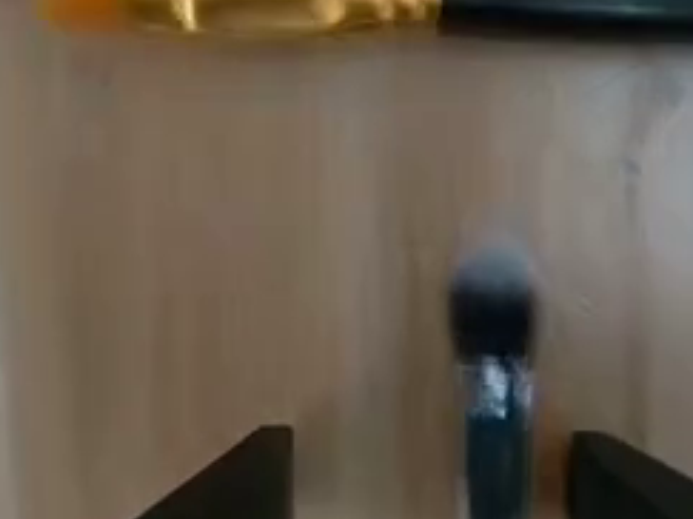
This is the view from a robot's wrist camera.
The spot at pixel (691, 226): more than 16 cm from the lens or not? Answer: nope
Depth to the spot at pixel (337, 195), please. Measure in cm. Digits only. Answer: 10.6
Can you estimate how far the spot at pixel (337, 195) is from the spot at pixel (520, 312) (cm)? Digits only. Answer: 2.5
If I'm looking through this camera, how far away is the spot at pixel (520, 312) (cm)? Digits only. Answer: 10.5
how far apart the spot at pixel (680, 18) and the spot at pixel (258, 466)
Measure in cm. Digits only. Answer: 6.5
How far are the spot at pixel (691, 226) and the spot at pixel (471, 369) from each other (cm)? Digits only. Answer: 2.9
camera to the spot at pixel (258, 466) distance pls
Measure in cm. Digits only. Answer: 9.2
